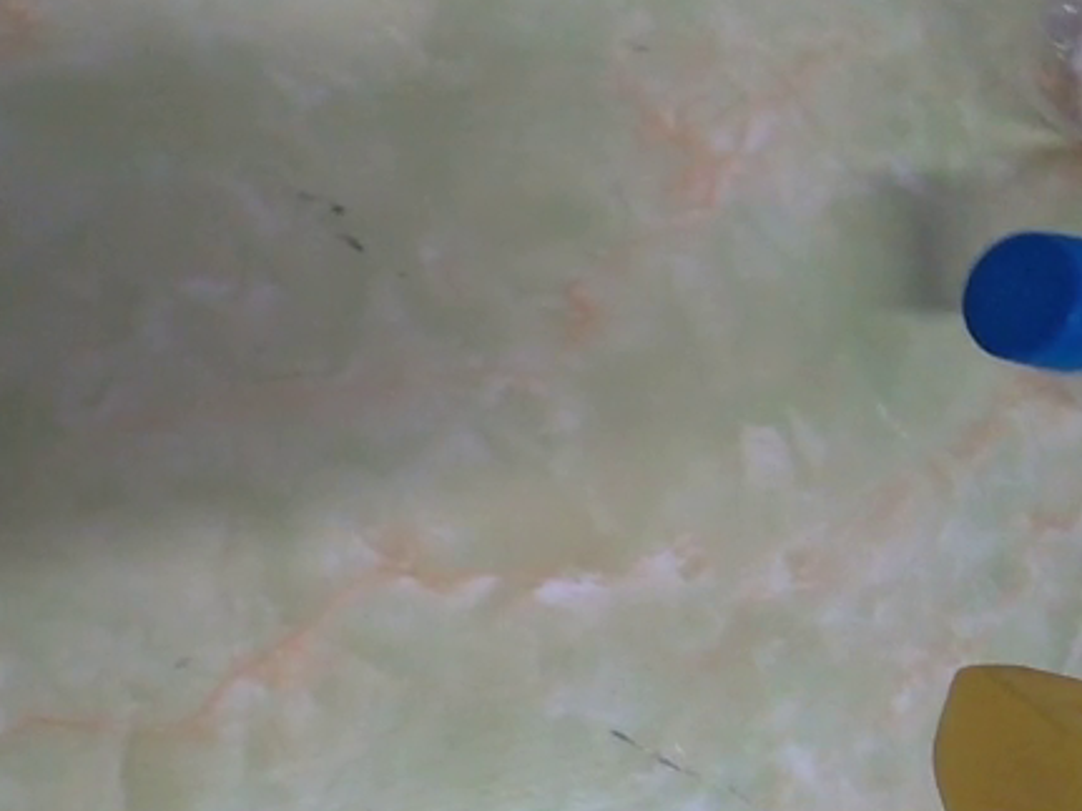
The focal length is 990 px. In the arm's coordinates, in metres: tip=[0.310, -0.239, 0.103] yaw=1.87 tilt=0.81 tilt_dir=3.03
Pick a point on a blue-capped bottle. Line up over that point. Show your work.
Blue-capped bottle: at (1050, 302)
Spot straight below the gripper: (252, 610)
Gap right in the image ≈ 0.158 m
Gap up in the image ≈ 0.064 m
Image right, in the arm's axes = (cos(yaw), sin(yaw)) = (cos(1.87), sin(1.87)) = (-0.295, 0.956)
Image up, in the arm's axes = (-sin(yaw), cos(yaw)) = (-0.956, -0.295)
Move = gap right × image right + gap up × image up = 0.158 × (-0.295, 0.956) + 0.064 × (-0.956, -0.295) = (-0.108, 0.132) m
New position = tip + move = (0.310, -0.239) + (-0.108, 0.132) = (0.202, -0.107) m
Distance to move = √((-0.108)² + 0.132²) = 0.171 m
Already lined up (within 0.02 m)? 0.171 ≥ 0.02, so no
